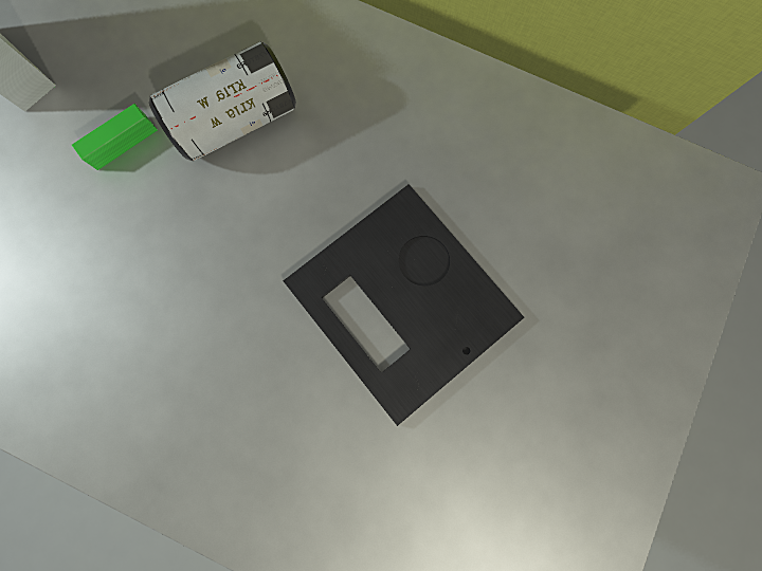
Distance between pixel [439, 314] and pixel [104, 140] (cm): 36.9
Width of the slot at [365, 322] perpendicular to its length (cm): 3.6
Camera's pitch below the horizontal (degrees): 80
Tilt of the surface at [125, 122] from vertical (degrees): 89
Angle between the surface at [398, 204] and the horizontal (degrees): 0
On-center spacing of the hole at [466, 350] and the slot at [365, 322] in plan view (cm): 9.9
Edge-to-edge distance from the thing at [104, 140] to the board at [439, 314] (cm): 21.2
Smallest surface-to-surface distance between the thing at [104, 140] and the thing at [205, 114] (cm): 1.6
